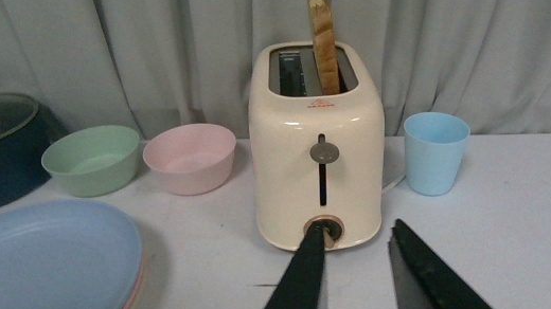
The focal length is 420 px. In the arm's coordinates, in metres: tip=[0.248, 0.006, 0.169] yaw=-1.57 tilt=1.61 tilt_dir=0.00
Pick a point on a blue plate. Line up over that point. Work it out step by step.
Blue plate: at (40, 283)
Going straight down, the gripper lands: below the image
Offset right in the image: about -0.272 m
Offset up in the image: about 0.212 m
Image right, in the arm's axes = (cos(yaw), sin(yaw)) = (cos(-1.57), sin(-1.57)) = (0.001, -1.000)
Image up, in the arm's axes = (-sin(yaw), cos(yaw)) = (1.000, 0.001)
Move = offset right * image right + offset up * image up = -0.272 * (0.001, -1.000) + 0.212 * (1.000, 0.001) = (0.212, 0.272) m
New position = tip + move = (0.248, 0.006) + (0.212, 0.272) = (0.460, 0.278) m
Distance to move = sqrt(0.212^2 + 0.272^2) = 0.345 m
Lined up before the move (within 0.02 m)? 0.345 >= 0.02, so no
